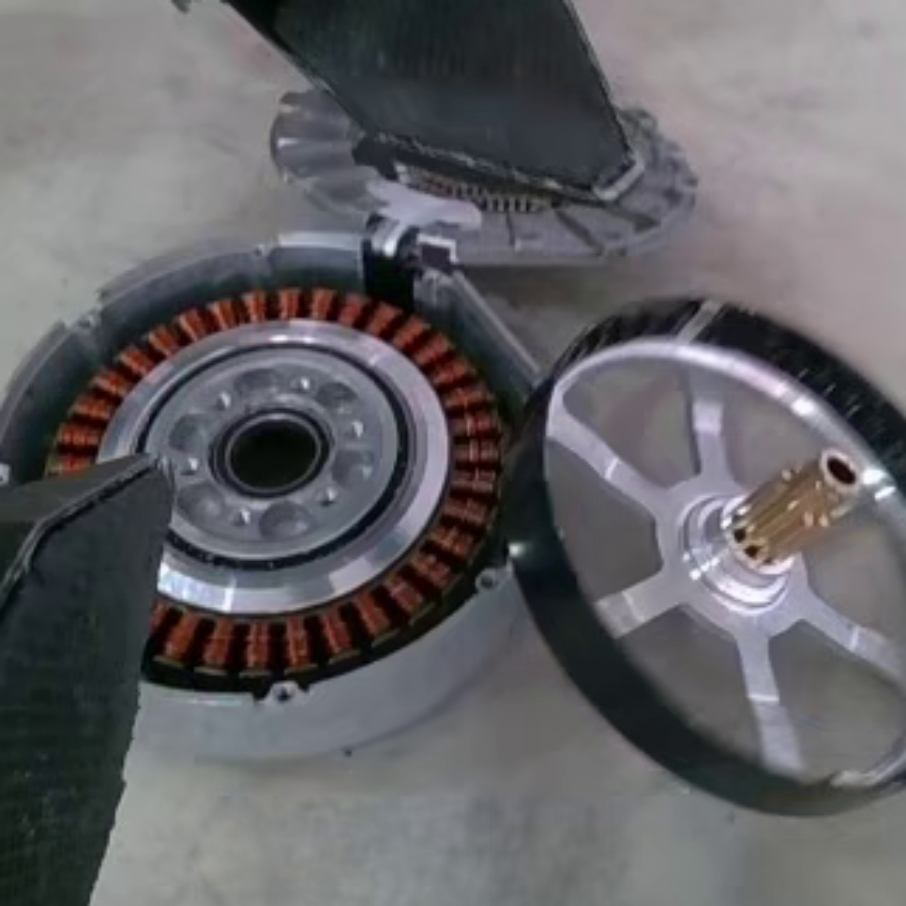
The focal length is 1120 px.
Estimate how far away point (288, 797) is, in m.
0.18
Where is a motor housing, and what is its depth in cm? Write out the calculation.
Pixel: (271, 471)
Opposite edges: (145, 265), (454, 694)
Span in the image = √((454 - 145)² + (694 - 265)²) = 529 px
Real span ≈ 10.0 cm
Distance from the camera = focal length × real span / span in the image = 1120 × 10.0 / 529 = 21.2 cm
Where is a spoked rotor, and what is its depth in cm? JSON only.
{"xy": [747, 558], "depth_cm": 18.0}
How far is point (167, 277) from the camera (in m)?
0.22
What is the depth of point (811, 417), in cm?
19.3
